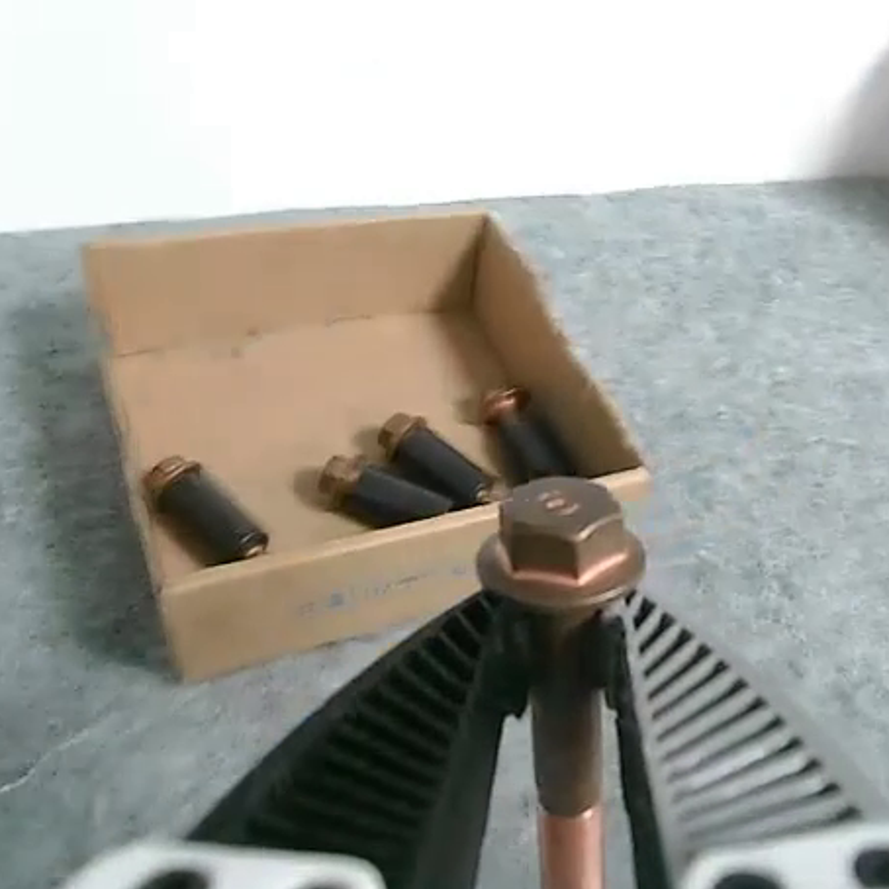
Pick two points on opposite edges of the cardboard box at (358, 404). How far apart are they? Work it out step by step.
Actual size ≈ 16.2 cm
Edges: (123, 467), (568, 349)
Size in pixels = √((568 − 123)² + (467 − 349)²) = 460 px
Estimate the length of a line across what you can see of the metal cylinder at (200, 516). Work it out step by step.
Actual size ≈ 1.9 cm
Edges: (183, 533), (225, 492)
Size in pixels = √((225 − 183)² + (533 − 492)²) = 59 px
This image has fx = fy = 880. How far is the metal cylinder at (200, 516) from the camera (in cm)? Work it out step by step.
Depth = focal length × actual size ÷ size in pixels = 880 × 1.9 ÷ 59 = 28.3 cm
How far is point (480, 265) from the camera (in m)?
0.394
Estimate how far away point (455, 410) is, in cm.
36.7
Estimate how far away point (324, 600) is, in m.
0.267
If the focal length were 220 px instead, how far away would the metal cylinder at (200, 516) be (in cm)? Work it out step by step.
Depth = focal length × actual size ÷ size in pixels = 220 × 1.9 ÷ 59 = 7.1 cm
